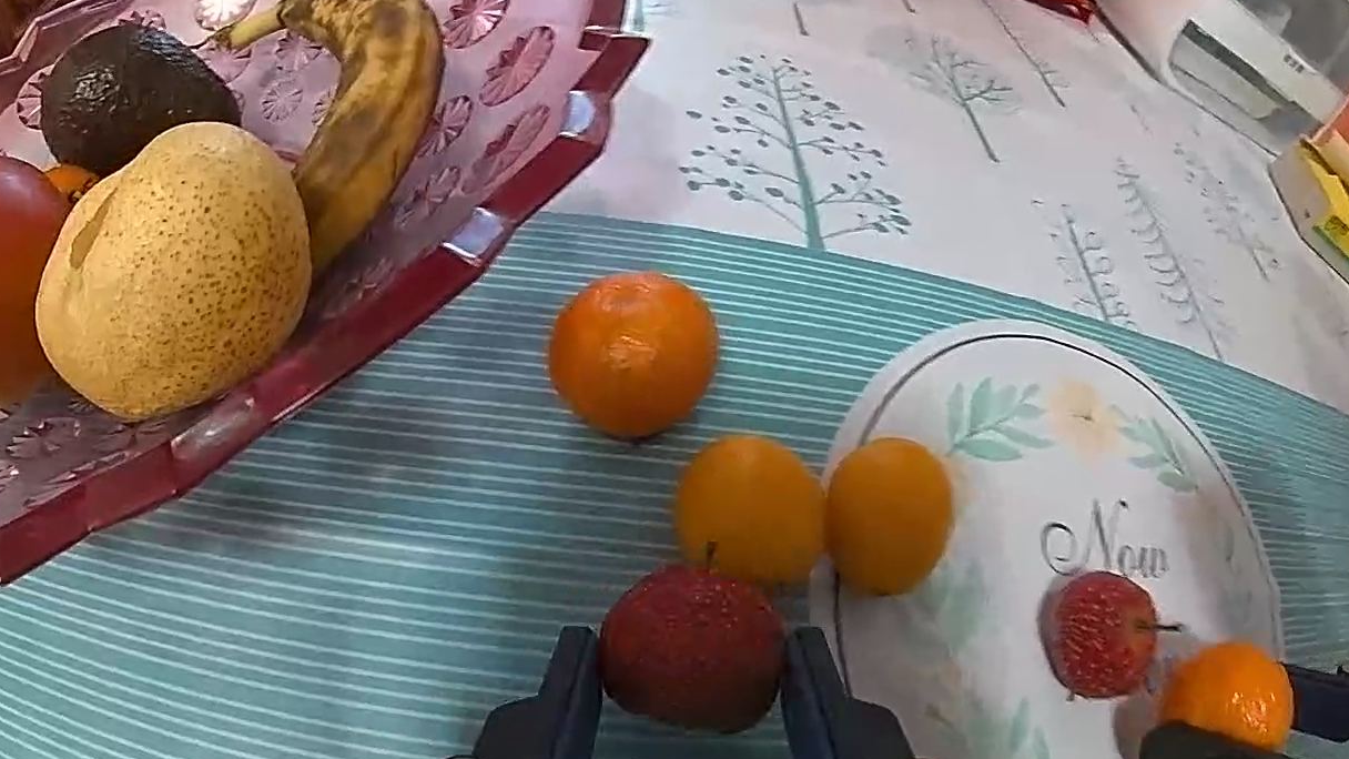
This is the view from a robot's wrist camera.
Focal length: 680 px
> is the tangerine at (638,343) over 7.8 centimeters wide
No
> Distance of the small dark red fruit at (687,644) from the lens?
Approximately 11.1 centimeters.
